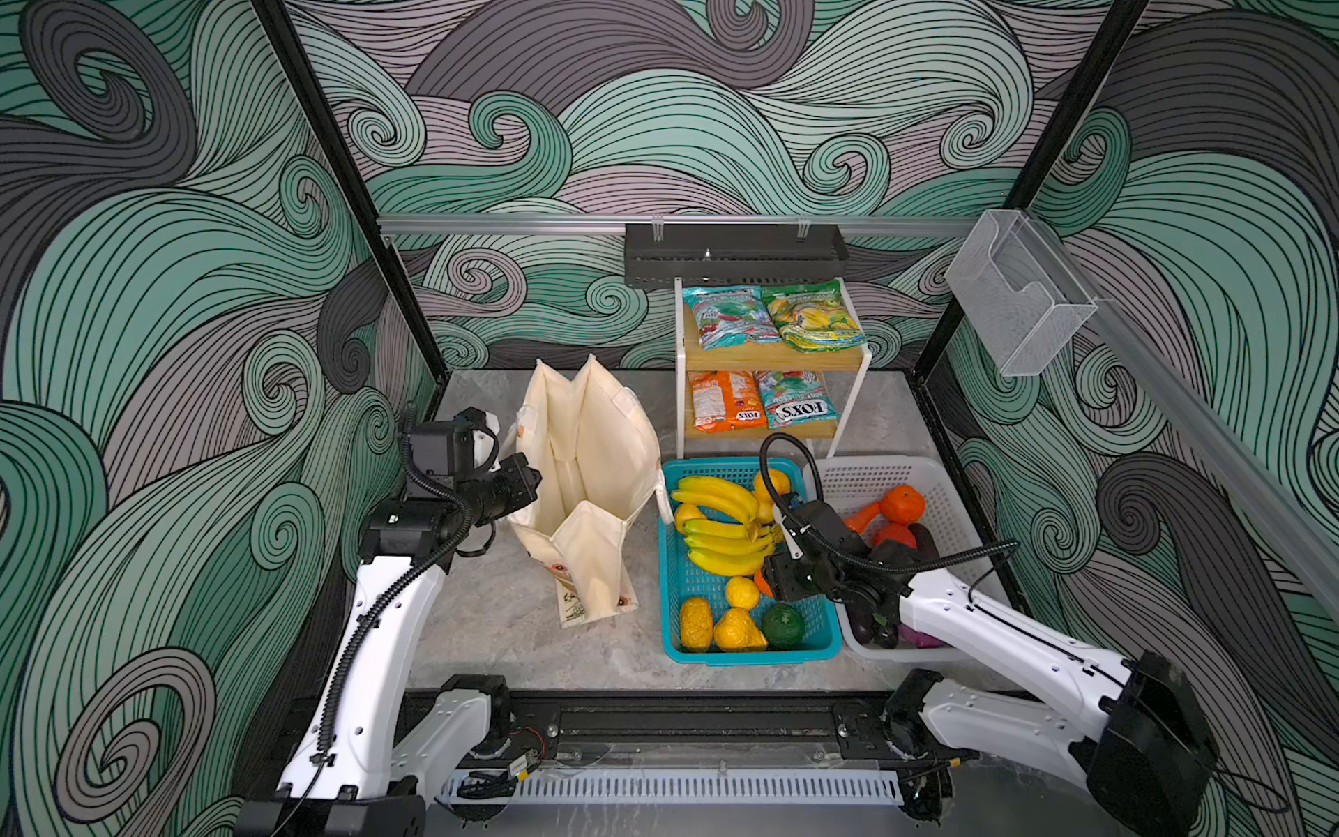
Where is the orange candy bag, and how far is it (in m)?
(722, 400), 0.934 m
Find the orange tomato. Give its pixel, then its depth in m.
(902, 505), 0.933 m
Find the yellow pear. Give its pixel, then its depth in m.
(736, 632), 0.786 m
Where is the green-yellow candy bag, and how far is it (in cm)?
(811, 319), 79.3 cm
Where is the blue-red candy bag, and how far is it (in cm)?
(722, 317), 79.2 cm
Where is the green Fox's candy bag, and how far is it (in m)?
(790, 395), 0.930 m
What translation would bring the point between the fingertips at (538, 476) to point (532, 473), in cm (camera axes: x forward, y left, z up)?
-1.9, 0.3, 0.6
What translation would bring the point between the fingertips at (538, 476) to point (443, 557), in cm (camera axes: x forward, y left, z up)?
-28.4, 1.8, -3.9
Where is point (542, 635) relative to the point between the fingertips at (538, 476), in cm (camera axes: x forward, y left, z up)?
10.0, 1.7, -27.9
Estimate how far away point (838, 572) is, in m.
0.62
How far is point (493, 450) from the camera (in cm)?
61.4
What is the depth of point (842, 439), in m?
0.91
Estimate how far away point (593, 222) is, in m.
0.97
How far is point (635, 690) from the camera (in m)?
0.80
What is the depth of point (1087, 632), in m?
0.81
